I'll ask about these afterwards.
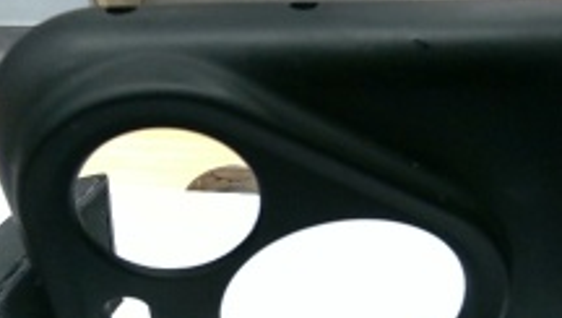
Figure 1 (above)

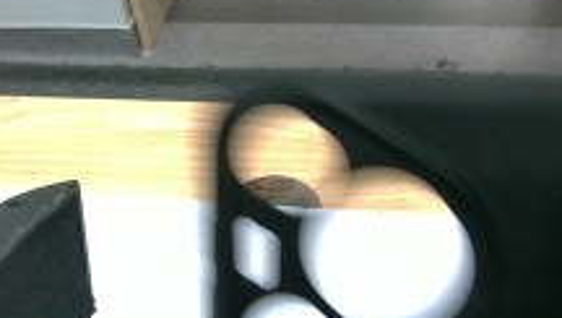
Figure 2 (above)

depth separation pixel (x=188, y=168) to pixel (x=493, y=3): 49.6 inches
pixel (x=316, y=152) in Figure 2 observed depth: 12.2 inches
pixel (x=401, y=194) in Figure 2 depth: 10.6 inches
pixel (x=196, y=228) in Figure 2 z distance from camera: 10.1 inches
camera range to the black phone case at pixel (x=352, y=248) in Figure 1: 9.5 inches
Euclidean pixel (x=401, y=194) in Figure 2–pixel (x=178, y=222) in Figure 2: 4.2 inches
